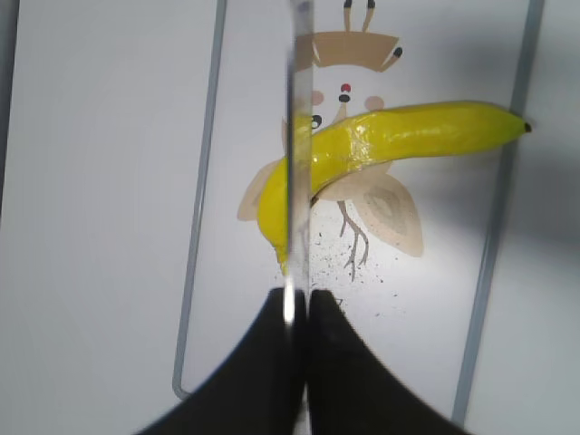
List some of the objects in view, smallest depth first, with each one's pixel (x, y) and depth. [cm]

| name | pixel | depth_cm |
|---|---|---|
| yellow banana | [352, 144] | 28.8 |
| white tray | [425, 221] | 30.3 |

